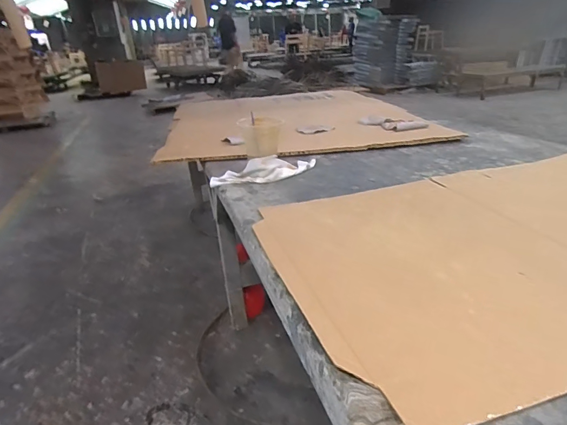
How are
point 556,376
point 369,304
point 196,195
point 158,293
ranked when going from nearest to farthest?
point 556,376
point 369,304
point 158,293
point 196,195

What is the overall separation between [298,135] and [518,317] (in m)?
0.97

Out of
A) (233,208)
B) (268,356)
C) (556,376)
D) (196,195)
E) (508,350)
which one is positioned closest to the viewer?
(556,376)

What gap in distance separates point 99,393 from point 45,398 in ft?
0.48

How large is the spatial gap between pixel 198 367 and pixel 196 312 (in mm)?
285

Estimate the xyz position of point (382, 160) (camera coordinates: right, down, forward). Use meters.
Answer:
(0.267, -0.139, 1.030)

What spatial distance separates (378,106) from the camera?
5.158ft

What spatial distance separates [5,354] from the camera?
1353mm

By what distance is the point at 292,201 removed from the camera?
0.81 metres

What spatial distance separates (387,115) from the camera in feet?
4.73

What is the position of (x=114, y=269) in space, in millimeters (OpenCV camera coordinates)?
(-767, 259, 1784)

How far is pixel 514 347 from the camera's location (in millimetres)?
405

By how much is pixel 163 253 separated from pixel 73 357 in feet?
2.06

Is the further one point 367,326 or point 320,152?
point 320,152

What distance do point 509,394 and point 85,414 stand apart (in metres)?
1.16

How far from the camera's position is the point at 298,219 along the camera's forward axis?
0.71 m

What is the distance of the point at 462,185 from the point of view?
0.82 metres

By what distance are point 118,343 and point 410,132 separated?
1.24 meters

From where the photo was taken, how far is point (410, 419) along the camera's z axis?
0.33 m

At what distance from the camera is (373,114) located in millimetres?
1456

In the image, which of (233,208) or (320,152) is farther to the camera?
(320,152)

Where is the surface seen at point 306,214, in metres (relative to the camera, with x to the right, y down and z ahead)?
(0.044, 0.004, 0.731)

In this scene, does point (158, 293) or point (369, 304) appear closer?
point (369, 304)
